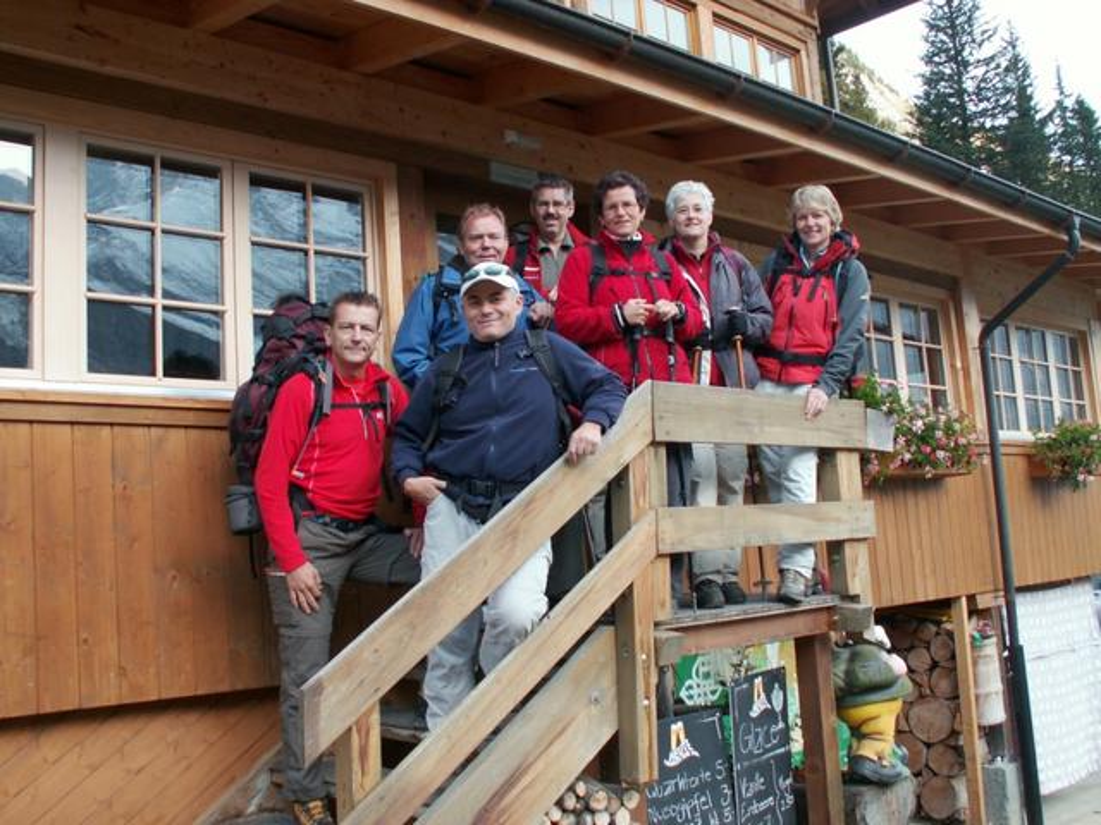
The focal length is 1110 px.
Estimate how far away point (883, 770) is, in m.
5.197
